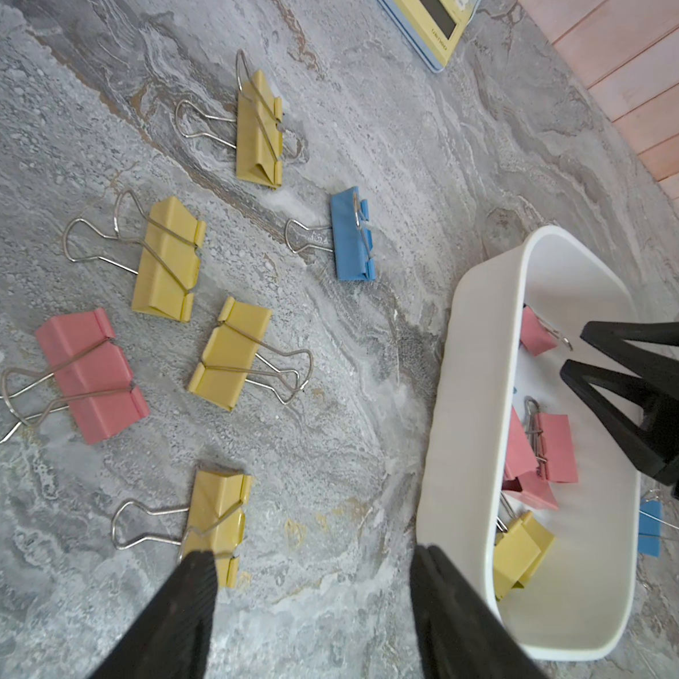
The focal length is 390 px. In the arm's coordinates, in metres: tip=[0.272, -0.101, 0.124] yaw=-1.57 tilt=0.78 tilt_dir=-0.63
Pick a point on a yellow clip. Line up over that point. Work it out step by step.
Yellow clip: pixel (221, 491)
Where the gripper would land: (209, 487)
Gap right in the image: about 0.004 m
Gap up in the image: about -0.001 m
Image right, in the arm's axes = (cos(yaw), sin(yaw)) = (cos(-1.57), sin(-1.57)) = (0.001, -1.000)
Image up, in the arm's axes = (-sin(yaw), cos(yaw)) = (1.000, 0.001)
Move = gap right * image right + gap up * image up = 0.004 * (0.001, -1.000) + (-0.001) * (1.000, 0.001) = (-0.001, -0.004) m
Target = tip + move = (0.272, -0.101) + (-0.001, -0.004) = (0.271, -0.105) m
Distance to move = sqrt((-0.001)^2 + (-0.004)^2) = 0.004 m
Lined up already (within 0.02 m)? 0.004 < 0.02, so yes
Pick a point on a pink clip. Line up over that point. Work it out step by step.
Pink clip: pixel (72, 333)
Where the gripper would land: (209, 487)
Gap right in the image: about -0.058 m
Gap up in the image: about 0.062 m
Image right, in the arm's axes = (cos(yaw), sin(yaw)) = (cos(-1.57), sin(-1.57)) = (0.001, -1.000)
Image up, in the arm's axes = (-sin(yaw), cos(yaw)) = (1.000, 0.001)
Move = gap right * image right + gap up * image up = -0.058 * (0.001, -1.000) + 0.062 * (1.000, 0.001) = (0.062, 0.058) m
Target = tip + move = (0.272, -0.101) + (0.062, 0.058) = (0.334, -0.043) m
Distance to move = sqrt(0.062^2 + 0.058^2) = 0.085 m
Lined up already (within 0.02 m)? 0.085 >= 0.02, so no
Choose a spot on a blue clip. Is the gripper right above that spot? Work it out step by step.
Blue clip: pixel (355, 266)
Where the gripper would land: (209, 487)
Gap right in the image: about 0.083 m
Gap up in the image: about 0.111 m
Image right, in the arm's axes = (cos(yaw), sin(yaw)) = (cos(-1.57), sin(-1.57)) = (0.001, -1.000)
Image up, in the arm's axes = (-sin(yaw), cos(yaw)) = (1.000, 0.001)
Move = gap right * image right + gap up * image up = 0.083 * (0.001, -1.000) + 0.111 * (1.000, 0.001) = (0.111, -0.083) m
Target = tip + move = (0.272, -0.101) + (0.111, -0.083) = (0.383, -0.184) m
Distance to move = sqrt(0.111^2 + (-0.083)^2) = 0.139 m
Lined up (within 0.02 m)? 0.139 >= 0.02, so no
